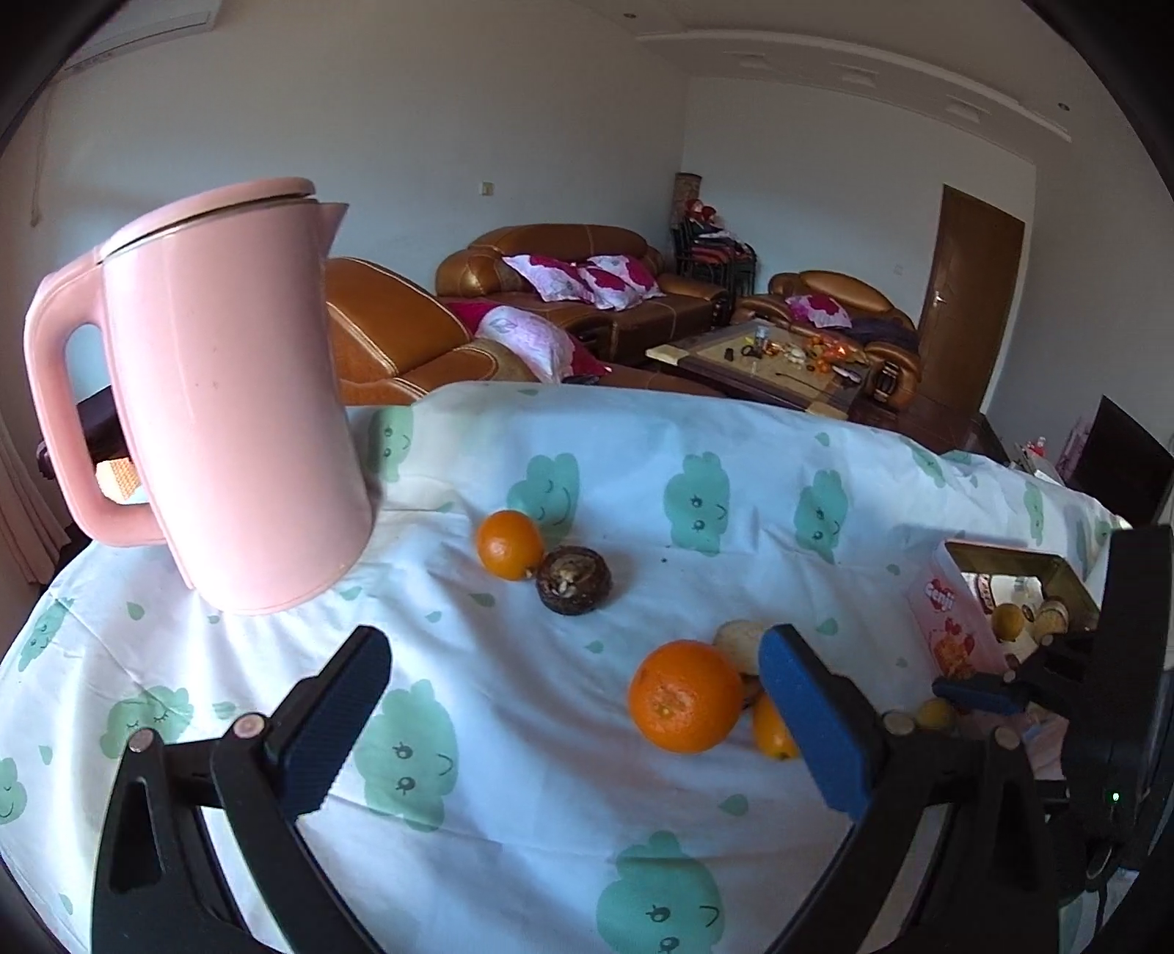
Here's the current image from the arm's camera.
toward the large orange at pixel (x=687, y=690), the camera-relative depth direction for the small orange at pixel (x=511, y=548): closer
Along the image's vertical axis, the pink kettle is displaced from the large orange at pixel (x=687, y=690) in this direction: up.
In this photo, the way the dark wrinkled fruit at pixel (x=572, y=581) must go, left or right, to reach the pink kettle is left.
Left/right direction to push the pink kettle to the small orange at pixel (x=511, y=548): right.
Seen from the camera, the offset of the large orange at pixel (x=687, y=690) from the dark wrinkled fruit at pixel (x=572, y=581) is 42 mm to the right, 31 mm down and 65 mm back.
